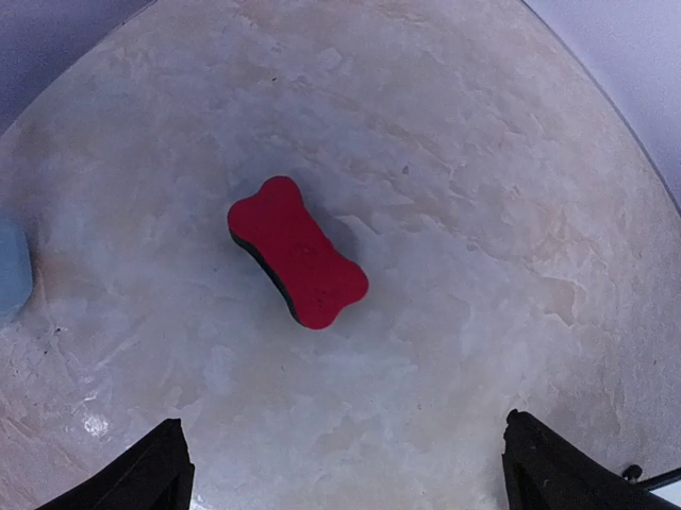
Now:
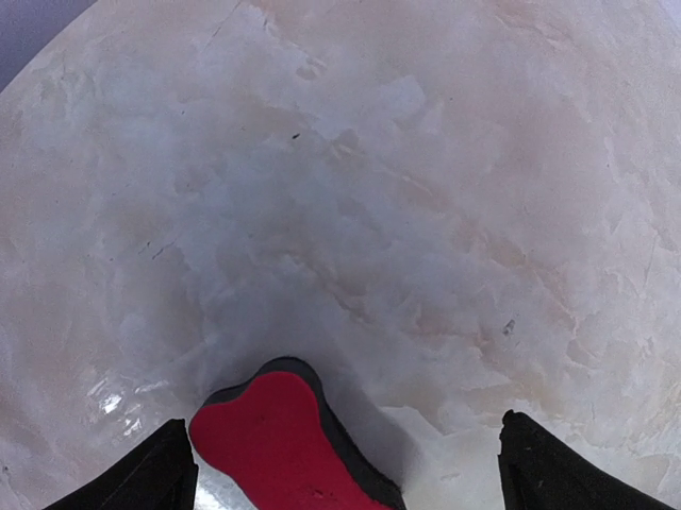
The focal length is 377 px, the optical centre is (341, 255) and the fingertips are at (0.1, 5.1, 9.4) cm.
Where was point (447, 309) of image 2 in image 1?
[365, 159]
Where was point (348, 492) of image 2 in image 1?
[324, 247]
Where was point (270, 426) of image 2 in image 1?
[275, 207]
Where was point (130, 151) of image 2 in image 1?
[178, 91]
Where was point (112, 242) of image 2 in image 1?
[169, 138]
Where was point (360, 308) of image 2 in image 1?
[316, 159]
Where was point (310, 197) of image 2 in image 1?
[284, 107]
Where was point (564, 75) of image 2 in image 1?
[425, 40]
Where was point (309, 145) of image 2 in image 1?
[281, 83]
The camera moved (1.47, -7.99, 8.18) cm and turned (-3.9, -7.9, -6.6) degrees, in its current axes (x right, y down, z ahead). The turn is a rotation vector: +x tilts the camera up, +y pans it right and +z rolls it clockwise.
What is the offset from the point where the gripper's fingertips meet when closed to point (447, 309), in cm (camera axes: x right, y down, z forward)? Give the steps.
Match in image 1: (365, 159)
Lens distortion: small
Corrected for the turn = (365, 159) rotated by (3.9, 7.9, 6.6) degrees = (432, 135)
Parallax in y = 135 - 309 = -174 px
Pixels from centre = 135 - 255 = -120 px
Depth = (focal length × move down - pixels from centre × move ahead) / parallax = (377 × (-7.99) - (-120) × 8.18) / (-174) = (-3012.23 - (-981.6)) / (-174) = -2030.63 / (-174) = 11.7 cm
Right of the camera = (x - centre x) × depth / focal length = (447 - 341) × 11.7 / 377 = 3.3 cm
Down from the camera = (y - centre y) × depth / focal length = (309 - 255) × 11.7 / 377 = 1.7 cm
From the fingertips = (right, down, depth) - fingertips = (3.3, 1.7, 11.7) - (0.1, 5.1, 9.4) = (3.2, -3.4, 2.3) cm
Between the fingers? no
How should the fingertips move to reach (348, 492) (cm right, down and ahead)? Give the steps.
Match in image 1: (324, 247)
Lens distortion: too large to triangulate
Depth by eye ≈ 8.9 cm
Right of the camera ≈ 0.2 cm
Down from the camera ≈ 6.5 cm
From the fingertips = (right, down, depth) - fingertips = (0.2, 6.5, 8.9) - (0.1, 5.1, 9.4) = (0.1, 1.4, -0.5) cm
Between the fingers? maybe
